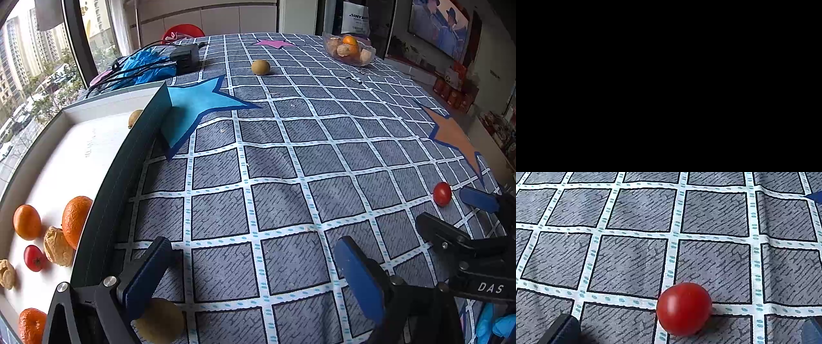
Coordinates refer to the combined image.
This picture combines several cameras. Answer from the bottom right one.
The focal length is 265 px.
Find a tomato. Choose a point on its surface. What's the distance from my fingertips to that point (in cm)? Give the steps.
Where the fingertips would meet: at (692, 314), depth ≈ 12.9 cm
Tomato: at (684, 309), depth ≈ 10.0 cm
Forward = object depth - fingertip depth = 10.0 - 12.9 = -2.9 cm
Right of the fingertips ≈ -0.3 cm
Down from the fingertips ≈ -1.0 cm
Distance = √(forward² + right² + down²) = √((-2.9)² + (-0.3)² + (-1.0)²) = 3.1 cm
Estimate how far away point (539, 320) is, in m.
0.111
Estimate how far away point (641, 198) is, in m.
0.159
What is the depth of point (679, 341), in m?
0.109
